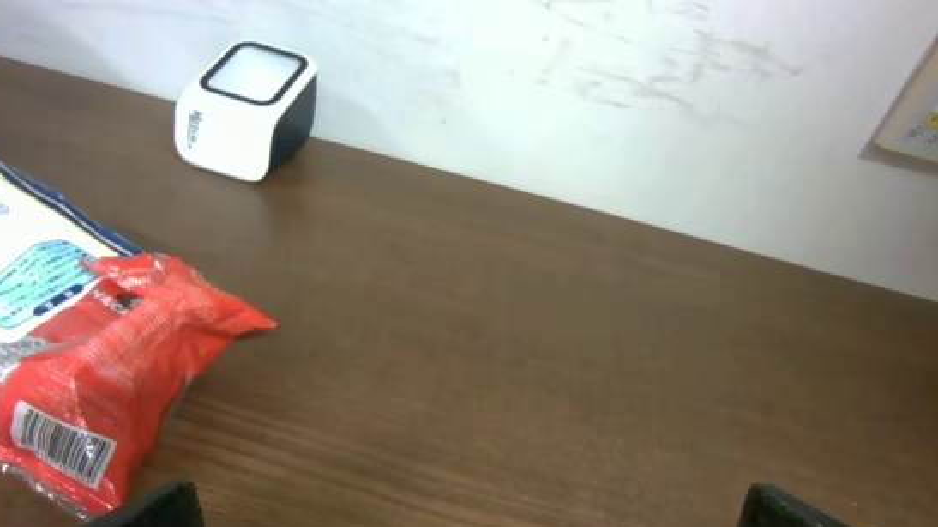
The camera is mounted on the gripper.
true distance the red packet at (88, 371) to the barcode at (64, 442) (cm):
3.0
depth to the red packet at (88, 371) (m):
0.232
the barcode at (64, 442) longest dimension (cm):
4.2
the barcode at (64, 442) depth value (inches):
8.9
